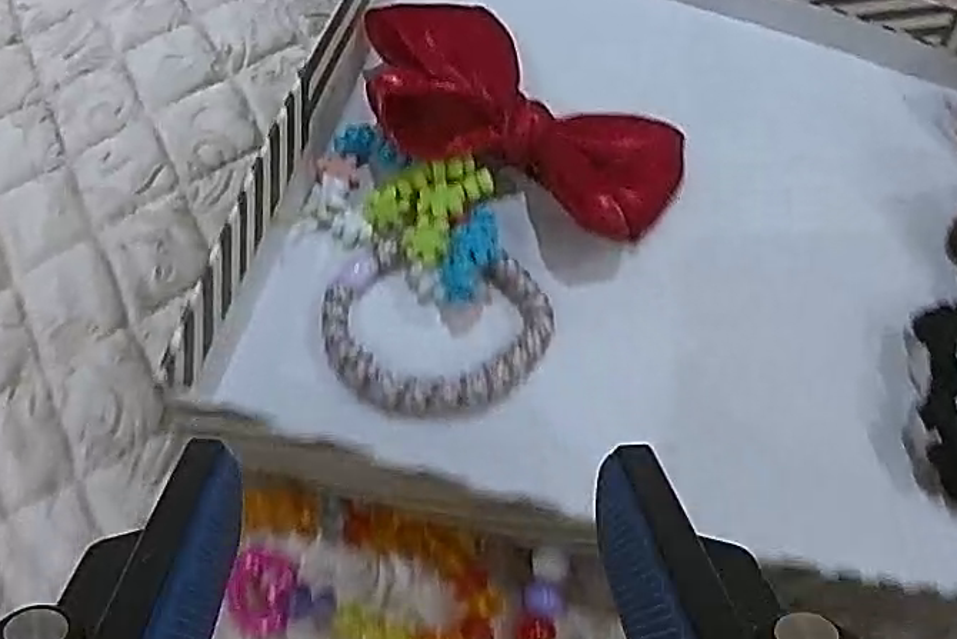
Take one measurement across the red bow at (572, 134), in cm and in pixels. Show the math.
True size ≈ 10.1 cm
Endpoints: (379, 55), (680, 179)
Size in pixels = √((680 − 379)² + (179 − 55)²) = 326 px
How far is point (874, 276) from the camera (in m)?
0.255
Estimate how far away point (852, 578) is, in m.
0.169
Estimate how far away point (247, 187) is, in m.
0.222
